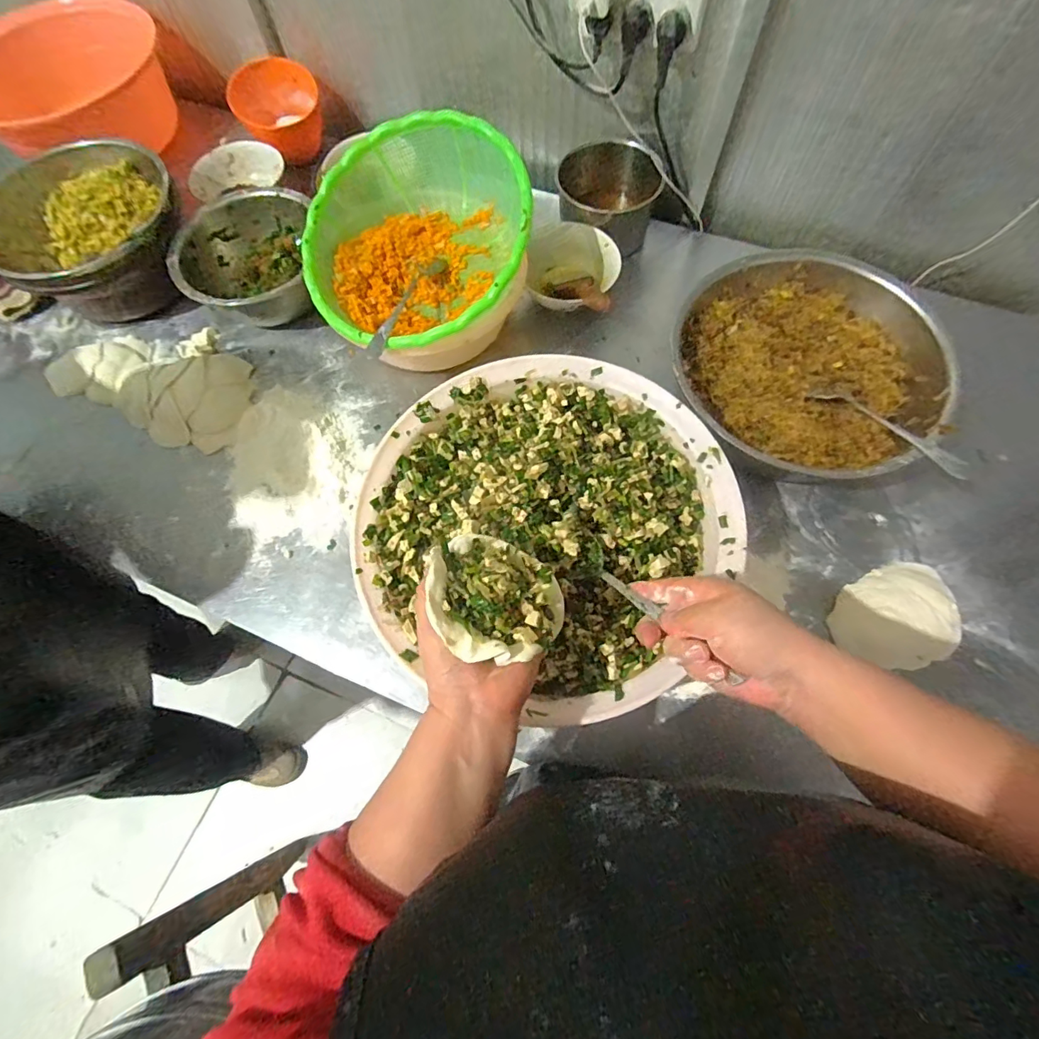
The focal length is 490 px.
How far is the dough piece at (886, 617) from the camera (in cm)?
51.8
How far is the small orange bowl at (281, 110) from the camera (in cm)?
80.5
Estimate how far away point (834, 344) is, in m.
0.531
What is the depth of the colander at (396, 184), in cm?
62.5
